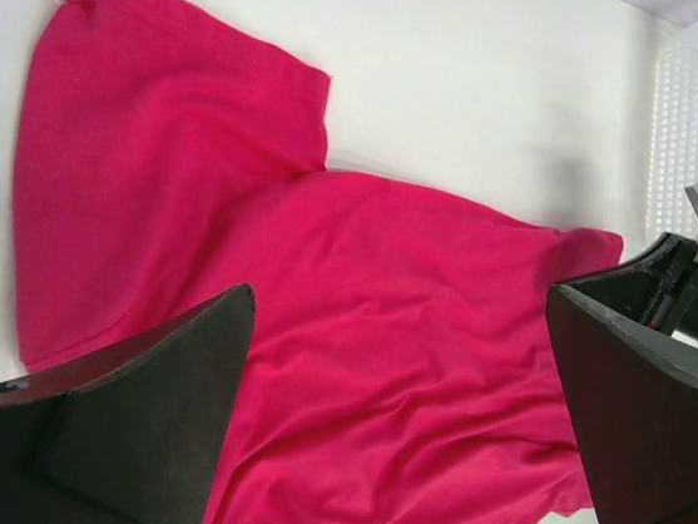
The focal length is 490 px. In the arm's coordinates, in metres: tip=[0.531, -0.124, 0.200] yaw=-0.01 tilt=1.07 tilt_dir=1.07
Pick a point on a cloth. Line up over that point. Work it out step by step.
Cloth: at (402, 405)
Going straight down, the gripper lands at: (204, 267)
Gap right in the image ≈ 0.147 m
Gap up in the image ≈ -0.111 m
Image right, in the arm's axes = (cos(yaw), sin(yaw)) = (cos(-0.01), sin(-0.01)) = (1.000, -0.010)
Image up, in the arm's axes = (-sin(yaw), cos(yaw)) = (0.010, 1.000)
Move = gap right × image right + gap up × image up = 0.147 × (1.000, -0.010) + (-0.111) × (0.010, 1.000) = (0.146, -0.112) m
Target = tip + move = (0.531, -0.124) + (0.146, -0.112) = (0.677, -0.236) m
Distance to move = √(0.146² + (-0.112)²) = 0.184 m
Lined up already (within 0.02 m)? 0.184 ≥ 0.02, so no
